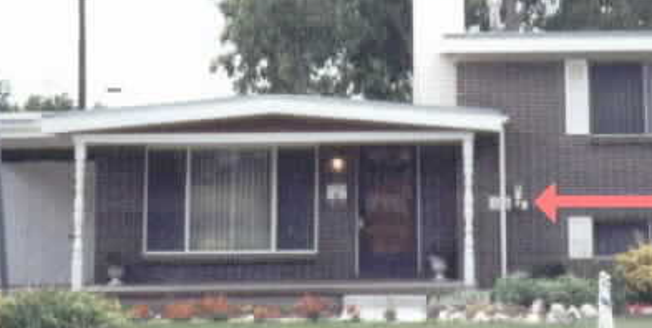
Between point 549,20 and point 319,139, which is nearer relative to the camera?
point 319,139

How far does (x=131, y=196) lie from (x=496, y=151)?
6597mm

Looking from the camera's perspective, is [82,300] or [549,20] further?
[549,20]

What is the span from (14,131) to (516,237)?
929 centimetres

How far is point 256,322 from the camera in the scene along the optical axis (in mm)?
13674

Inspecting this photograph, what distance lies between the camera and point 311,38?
2715 centimetres

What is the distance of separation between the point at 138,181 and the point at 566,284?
7.65 meters

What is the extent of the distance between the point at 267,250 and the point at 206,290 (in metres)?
1.58

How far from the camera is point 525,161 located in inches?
634

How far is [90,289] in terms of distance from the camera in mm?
15079

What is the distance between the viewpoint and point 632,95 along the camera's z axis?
1625 centimetres

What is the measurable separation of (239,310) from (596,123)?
23.8ft

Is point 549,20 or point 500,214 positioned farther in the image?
point 549,20

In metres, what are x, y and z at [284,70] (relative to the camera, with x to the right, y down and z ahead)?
(-1.20, -2.73, 26.51)

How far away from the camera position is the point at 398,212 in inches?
654

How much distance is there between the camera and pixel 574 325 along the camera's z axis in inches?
505

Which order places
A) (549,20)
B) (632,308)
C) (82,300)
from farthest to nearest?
(549,20), (632,308), (82,300)

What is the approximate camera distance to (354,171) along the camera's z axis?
16.5 metres

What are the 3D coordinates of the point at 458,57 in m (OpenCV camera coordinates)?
(2.39, -1.93, 16.32)

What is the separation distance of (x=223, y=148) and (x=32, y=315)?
6.37 metres

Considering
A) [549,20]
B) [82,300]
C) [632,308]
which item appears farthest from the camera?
[549,20]

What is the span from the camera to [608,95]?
1627 cm

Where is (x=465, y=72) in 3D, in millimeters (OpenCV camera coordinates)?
(2528, -1668, 16399)
